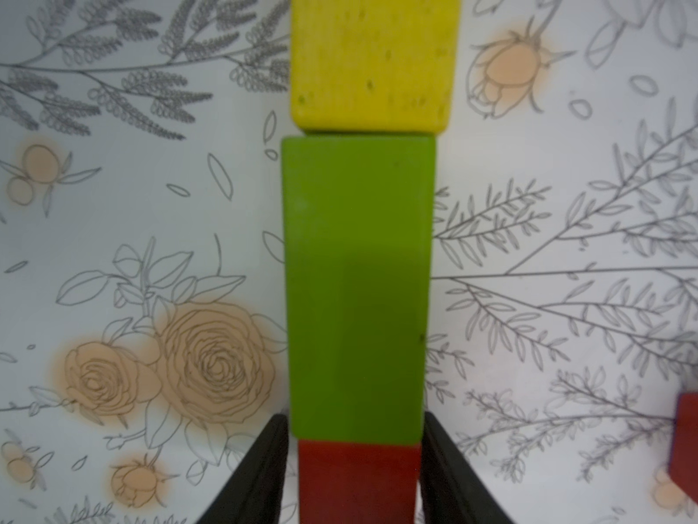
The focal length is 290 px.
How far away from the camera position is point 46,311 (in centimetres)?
9.8

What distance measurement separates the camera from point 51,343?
100mm

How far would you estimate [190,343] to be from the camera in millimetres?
96

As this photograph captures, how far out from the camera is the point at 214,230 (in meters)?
0.089

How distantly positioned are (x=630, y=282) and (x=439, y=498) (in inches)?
3.06

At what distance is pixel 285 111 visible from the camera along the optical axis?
8.1cm

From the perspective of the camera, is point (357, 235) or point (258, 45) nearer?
point (357, 235)

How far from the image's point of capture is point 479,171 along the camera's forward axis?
81 mm

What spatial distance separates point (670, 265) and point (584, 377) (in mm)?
38

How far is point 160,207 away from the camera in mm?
89

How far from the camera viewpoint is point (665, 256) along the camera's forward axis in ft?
0.271

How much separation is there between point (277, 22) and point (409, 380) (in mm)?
90

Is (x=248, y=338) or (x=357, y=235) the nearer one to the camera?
(x=357, y=235)

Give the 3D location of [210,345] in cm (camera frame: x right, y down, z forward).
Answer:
(-4.6, 2.6, 9.6)

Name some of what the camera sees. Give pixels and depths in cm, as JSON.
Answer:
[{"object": "green block", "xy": [357, 290], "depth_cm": 6.0}, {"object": "yellow block", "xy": [371, 63], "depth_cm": 5.2}, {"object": "red block", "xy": [357, 481], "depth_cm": 7.4}]

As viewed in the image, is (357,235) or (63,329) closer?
(357,235)

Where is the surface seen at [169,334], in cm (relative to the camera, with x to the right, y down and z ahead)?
(-5.9, 2.2, 9.6)
